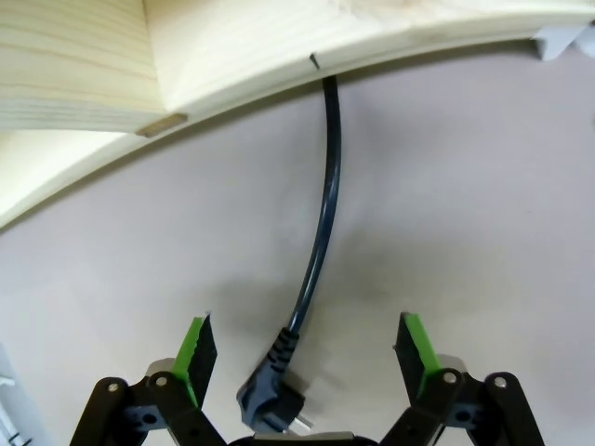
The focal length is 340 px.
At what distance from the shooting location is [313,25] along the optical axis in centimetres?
9.1

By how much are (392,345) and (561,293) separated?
0.104 meters

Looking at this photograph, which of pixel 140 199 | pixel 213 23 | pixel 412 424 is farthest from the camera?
pixel 140 199

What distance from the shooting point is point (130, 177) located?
0.195 meters

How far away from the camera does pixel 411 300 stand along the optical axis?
0.552ft

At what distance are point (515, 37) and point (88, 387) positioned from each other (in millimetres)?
389

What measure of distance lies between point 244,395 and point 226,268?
0.074 m

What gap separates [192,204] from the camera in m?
0.187

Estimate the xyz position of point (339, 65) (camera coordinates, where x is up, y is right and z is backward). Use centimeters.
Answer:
(5.7, 1.4, -10.7)

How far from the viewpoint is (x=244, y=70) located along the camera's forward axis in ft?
0.323

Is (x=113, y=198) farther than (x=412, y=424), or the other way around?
(x=113, y=198)

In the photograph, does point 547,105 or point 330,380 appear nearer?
point 547,105

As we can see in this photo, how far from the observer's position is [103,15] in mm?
78

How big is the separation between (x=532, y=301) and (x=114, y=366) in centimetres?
29.8

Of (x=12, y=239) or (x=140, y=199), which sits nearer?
(x=140, y=199)

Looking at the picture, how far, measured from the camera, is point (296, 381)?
0.193m

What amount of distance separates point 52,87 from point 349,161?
13.3cm

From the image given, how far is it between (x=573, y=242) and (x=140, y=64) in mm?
218

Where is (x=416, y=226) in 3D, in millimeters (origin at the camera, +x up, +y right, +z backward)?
(2, 59, -161)

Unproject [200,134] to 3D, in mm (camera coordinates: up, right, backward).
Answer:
(54, -55, -178)

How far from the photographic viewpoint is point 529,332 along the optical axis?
155mm

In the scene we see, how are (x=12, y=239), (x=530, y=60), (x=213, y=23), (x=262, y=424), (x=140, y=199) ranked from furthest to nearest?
(x=12, y=239) → (x=140, y=199) → (x=262, y=424) → (x=530, y=60) → (x=213, y=23)

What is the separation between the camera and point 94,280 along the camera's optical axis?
0.716 feet
